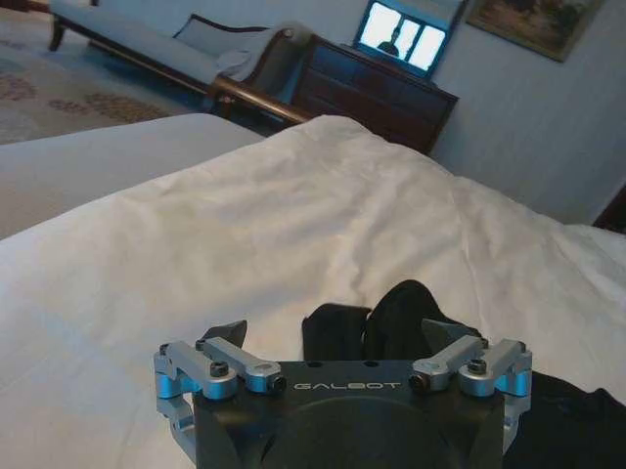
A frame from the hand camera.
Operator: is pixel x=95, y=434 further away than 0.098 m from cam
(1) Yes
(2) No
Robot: (1) Yes
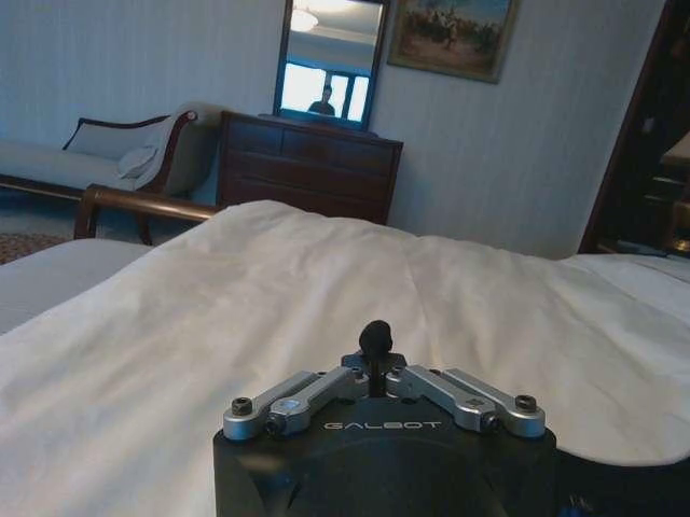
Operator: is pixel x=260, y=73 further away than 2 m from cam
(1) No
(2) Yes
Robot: (2) Yes
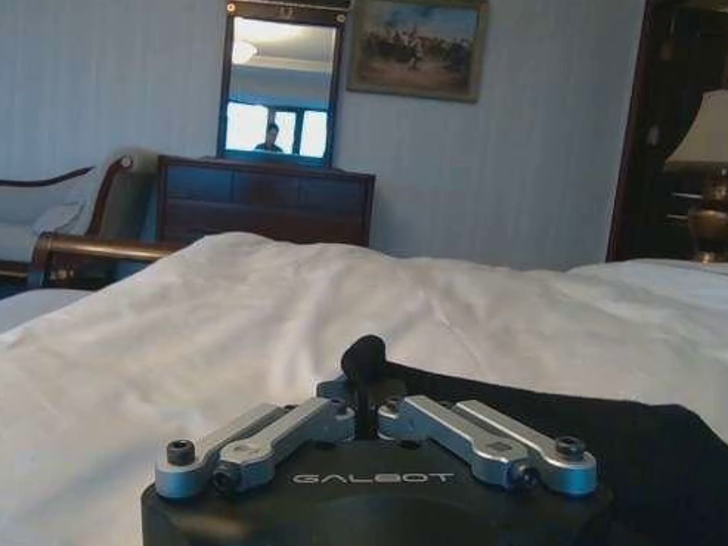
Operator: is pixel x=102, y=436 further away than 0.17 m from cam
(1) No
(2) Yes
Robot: (2) Yes
